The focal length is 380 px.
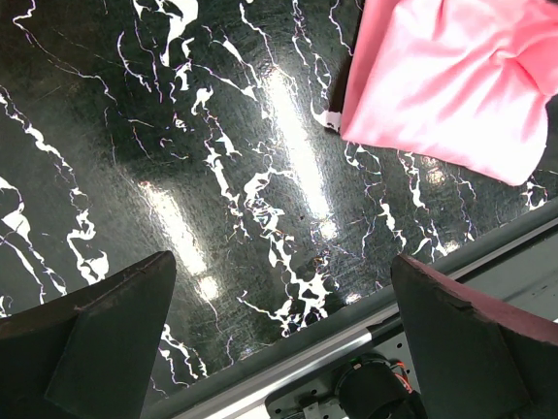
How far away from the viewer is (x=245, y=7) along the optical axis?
0.27 meters

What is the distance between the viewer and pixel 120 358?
0.10 m

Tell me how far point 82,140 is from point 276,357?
26.6 centimetres

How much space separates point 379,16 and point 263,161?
5.57 inches

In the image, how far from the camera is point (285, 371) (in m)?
0.38

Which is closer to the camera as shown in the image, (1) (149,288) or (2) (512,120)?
(1) (149,288)

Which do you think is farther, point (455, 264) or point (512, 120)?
point (455, 264)

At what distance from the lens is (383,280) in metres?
0.37

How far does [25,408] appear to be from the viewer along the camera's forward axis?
0.220ft

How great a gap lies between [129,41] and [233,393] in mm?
323

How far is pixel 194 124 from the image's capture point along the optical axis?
0.926 feet

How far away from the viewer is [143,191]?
0.939ft

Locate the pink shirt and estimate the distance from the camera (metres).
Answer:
(452, 77), 0.294 metres

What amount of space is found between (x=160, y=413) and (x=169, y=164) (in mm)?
243

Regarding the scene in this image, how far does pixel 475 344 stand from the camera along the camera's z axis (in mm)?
85

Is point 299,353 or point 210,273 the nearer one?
point 210,273

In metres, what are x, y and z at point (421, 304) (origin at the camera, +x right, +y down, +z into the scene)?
(0.046, 0.030, 0.119)

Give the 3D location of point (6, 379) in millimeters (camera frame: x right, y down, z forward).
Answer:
(-45, 28, 62)
